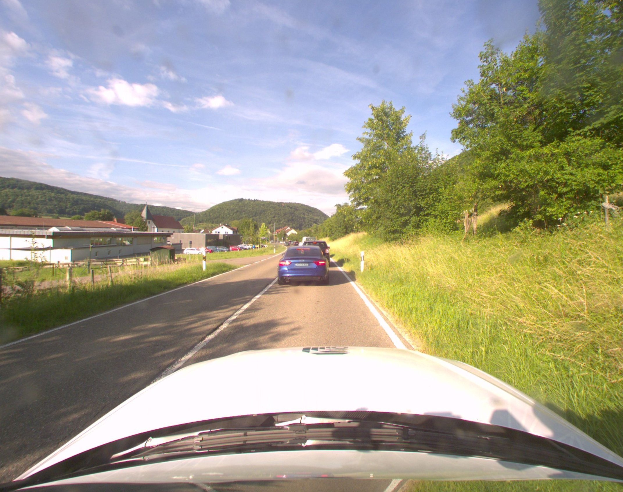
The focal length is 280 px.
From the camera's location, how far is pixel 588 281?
4.52 metres

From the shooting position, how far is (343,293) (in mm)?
8241

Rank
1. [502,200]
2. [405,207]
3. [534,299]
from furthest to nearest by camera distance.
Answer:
1. [405,207]
2. [502,200]
3. [534,299]

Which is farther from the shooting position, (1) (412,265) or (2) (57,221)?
(2) (57,221)

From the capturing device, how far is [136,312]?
640 cm

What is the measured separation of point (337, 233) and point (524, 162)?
53548 millimetres

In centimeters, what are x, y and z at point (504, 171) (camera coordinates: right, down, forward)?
(552, -209, 778)

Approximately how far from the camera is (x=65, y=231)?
177 feet

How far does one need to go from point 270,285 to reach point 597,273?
323 inches

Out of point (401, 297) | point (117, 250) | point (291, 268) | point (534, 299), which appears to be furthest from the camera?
point (117, 250)

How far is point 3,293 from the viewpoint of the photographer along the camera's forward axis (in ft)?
21.3

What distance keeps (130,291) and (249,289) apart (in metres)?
3.27

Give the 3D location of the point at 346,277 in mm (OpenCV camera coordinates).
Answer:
(1482, 1293, 11710)

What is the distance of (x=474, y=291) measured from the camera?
5903 millimetres

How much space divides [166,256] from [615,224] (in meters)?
31.1

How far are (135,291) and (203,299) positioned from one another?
2.13 m

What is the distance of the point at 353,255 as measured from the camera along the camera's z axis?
2295 centimetres

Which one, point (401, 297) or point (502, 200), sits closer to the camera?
point (401, 297)

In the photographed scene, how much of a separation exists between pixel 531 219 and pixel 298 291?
24.8 feet

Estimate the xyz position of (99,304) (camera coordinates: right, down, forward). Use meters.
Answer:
(-4.97, 1.36, 6.83)

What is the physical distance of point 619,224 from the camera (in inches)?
238

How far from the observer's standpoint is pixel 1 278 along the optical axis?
7.73 m

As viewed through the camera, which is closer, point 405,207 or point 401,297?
point 401,297
